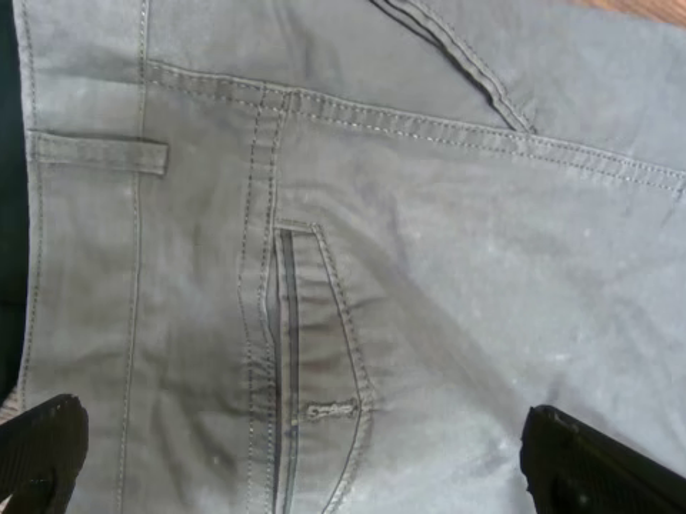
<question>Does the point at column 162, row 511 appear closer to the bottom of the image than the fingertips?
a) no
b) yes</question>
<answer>b</answer>
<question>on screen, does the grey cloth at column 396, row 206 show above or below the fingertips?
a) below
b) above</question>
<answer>b</answer>
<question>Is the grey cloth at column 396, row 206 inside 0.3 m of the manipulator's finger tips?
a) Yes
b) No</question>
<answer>a</answer>
